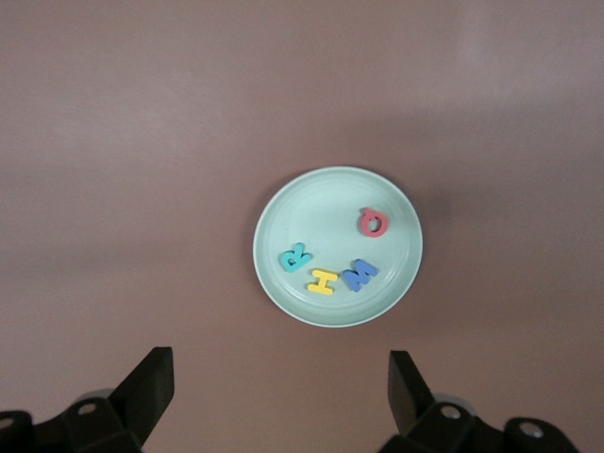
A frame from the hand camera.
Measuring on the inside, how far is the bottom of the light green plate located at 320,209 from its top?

~2.4 cm

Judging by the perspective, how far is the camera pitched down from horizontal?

~74 degrees

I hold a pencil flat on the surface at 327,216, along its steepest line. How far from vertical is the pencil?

~90 degrees

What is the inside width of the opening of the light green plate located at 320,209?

~19.1 cm

